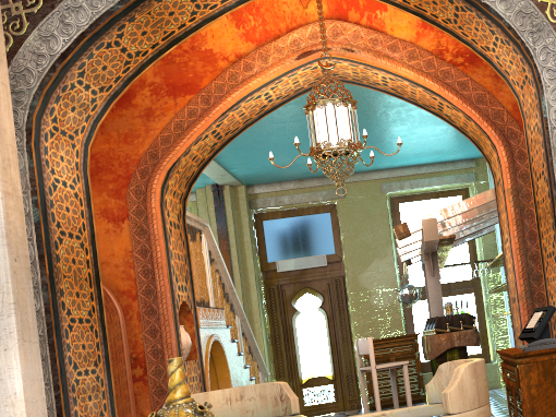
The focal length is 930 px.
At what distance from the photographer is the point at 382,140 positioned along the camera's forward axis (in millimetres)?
15289

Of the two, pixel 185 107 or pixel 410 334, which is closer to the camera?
pixel 185 107

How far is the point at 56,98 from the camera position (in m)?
7.54

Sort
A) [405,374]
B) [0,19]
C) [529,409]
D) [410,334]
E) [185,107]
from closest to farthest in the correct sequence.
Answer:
[0,19] < [529,409] < [185,107] < [405,374] < [410,334]

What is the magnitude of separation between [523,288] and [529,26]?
12.1 ft

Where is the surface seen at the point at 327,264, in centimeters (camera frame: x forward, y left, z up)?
(1813, -93, -106)

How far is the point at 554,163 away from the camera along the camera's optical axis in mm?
6648

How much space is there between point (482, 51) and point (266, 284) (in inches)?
427

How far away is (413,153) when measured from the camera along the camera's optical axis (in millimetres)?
16622

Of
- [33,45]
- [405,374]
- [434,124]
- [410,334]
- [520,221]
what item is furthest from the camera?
[410,334]

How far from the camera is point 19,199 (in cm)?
521

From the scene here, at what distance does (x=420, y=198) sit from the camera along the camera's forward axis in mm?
17947

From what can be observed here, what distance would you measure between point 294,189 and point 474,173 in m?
3.37

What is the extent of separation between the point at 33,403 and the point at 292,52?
6.09 m

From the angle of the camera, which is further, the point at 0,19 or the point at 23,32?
the point at 23,32

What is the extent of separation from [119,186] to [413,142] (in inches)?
254

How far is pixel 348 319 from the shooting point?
58.6ft

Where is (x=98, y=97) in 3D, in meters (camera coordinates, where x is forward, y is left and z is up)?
(8.14, 1.34, 0.85)

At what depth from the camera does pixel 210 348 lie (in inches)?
487

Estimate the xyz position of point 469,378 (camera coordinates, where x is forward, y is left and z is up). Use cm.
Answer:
(319, -65, -59)

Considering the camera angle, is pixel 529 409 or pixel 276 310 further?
pixel 276 310

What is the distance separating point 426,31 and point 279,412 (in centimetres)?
658

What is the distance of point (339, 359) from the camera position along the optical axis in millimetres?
17834
